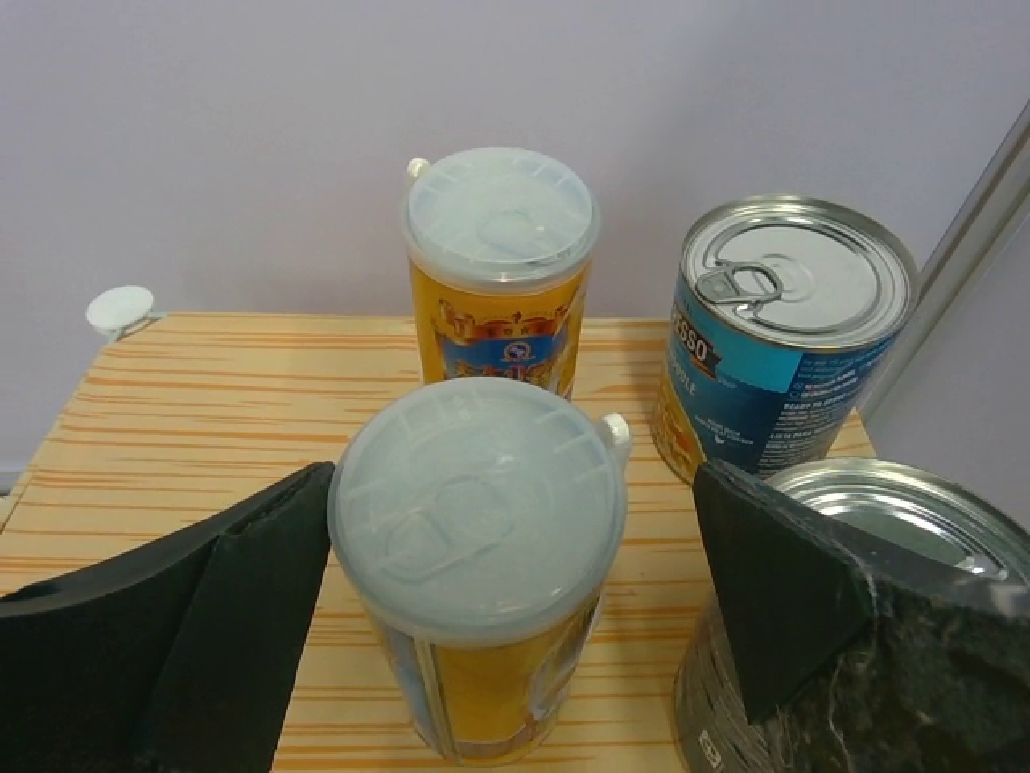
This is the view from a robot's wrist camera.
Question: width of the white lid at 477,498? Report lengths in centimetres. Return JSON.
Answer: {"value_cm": 7}

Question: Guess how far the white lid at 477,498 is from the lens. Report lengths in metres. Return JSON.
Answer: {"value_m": 0.14}

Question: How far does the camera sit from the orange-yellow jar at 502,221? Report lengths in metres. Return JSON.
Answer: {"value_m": 0.21}

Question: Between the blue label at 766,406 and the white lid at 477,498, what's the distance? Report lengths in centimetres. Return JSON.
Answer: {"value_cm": 15}

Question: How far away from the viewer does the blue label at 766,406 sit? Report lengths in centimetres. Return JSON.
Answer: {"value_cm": 24}

